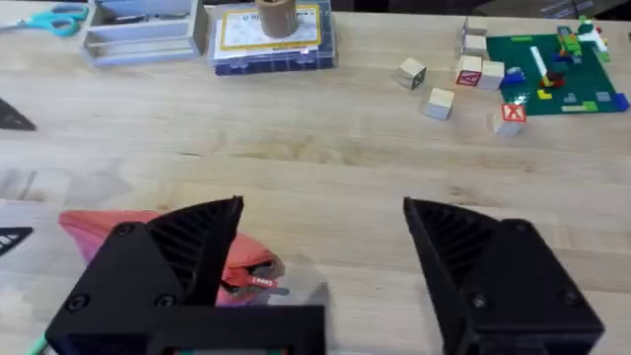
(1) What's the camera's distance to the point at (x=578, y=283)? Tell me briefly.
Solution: It's 406 mm away.
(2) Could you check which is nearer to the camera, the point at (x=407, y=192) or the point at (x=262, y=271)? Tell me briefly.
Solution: The point at (x=262, y=271) sits closer.
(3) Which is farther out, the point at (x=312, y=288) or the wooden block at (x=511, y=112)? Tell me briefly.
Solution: That's the wooden block at (x=511, y=112).
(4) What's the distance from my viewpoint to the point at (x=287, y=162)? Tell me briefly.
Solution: It's about 498 mm away.
